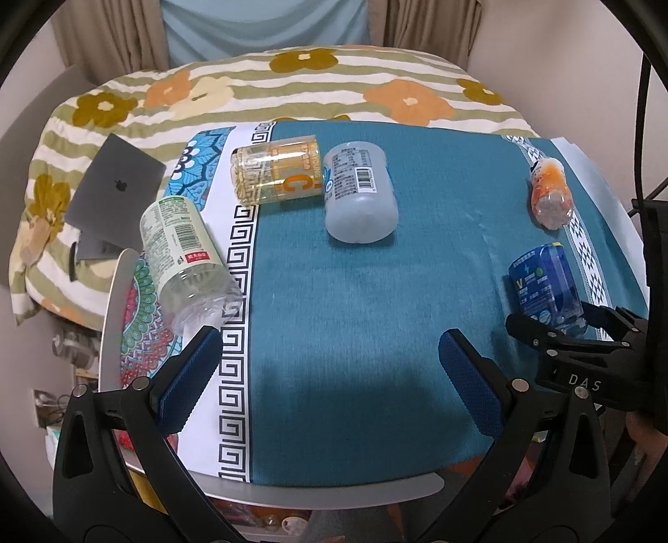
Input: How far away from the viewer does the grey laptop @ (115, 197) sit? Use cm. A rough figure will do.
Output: 41 centimeters
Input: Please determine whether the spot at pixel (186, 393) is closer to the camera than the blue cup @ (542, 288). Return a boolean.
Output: true
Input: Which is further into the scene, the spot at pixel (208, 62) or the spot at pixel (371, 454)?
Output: the spot at pixel (208, 62)
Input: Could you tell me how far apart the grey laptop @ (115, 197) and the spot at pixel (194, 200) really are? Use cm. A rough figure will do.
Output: 37 centimeters
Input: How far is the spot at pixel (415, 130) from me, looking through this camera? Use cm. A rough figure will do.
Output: 31 centimeters
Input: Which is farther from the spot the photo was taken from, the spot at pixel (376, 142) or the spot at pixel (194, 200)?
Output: the spot at pixel (376, 142)
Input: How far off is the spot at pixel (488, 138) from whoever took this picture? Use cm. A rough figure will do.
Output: 31 centimeters
